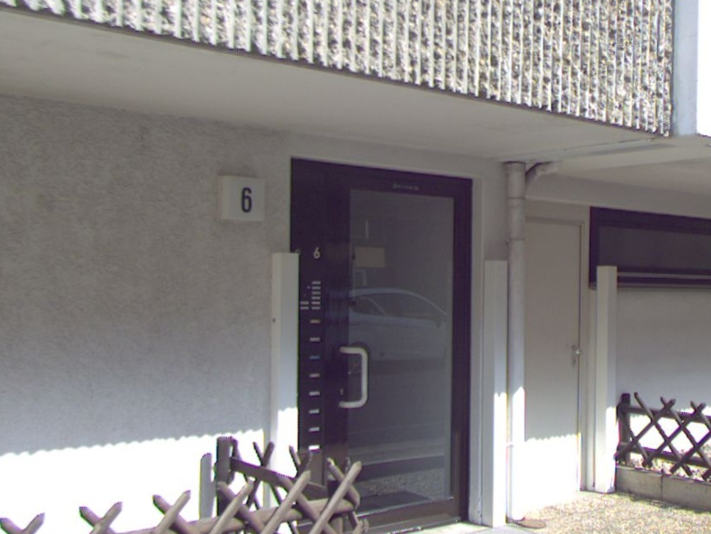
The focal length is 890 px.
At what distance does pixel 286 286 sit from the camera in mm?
4854

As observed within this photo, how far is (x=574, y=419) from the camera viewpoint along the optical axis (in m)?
6.60

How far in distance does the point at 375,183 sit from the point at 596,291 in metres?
2.24

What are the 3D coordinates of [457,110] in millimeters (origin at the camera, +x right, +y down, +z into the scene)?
(499, -720, 4282)

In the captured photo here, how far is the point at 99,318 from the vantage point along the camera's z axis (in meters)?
4.44

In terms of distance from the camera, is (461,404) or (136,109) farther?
(461,404)

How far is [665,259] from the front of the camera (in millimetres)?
7179

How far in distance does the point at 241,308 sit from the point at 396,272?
6.53 feet

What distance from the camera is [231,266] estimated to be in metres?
4.82

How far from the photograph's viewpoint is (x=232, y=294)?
15.7 ft

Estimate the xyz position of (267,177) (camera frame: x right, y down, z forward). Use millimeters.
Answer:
(-461, -465, 4941)

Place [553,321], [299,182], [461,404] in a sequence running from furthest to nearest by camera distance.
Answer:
1. [553,321]
2. [461,404]
3. [299,182]

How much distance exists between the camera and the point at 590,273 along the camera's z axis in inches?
264

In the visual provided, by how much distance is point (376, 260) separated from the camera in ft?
22.4

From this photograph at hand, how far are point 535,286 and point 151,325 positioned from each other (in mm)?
2955

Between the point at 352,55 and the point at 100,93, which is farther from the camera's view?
the point at 100,93

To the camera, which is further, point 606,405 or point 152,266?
point 606,405

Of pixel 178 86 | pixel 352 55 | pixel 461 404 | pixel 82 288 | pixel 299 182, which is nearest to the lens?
pixel 352 55

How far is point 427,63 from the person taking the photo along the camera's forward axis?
3.60 meters

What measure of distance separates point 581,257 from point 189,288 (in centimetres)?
323

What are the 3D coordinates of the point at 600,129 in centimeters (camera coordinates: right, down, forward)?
(130, -70, 464)

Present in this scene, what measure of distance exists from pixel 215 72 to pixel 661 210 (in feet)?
14.9

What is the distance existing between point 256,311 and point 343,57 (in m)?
1.86
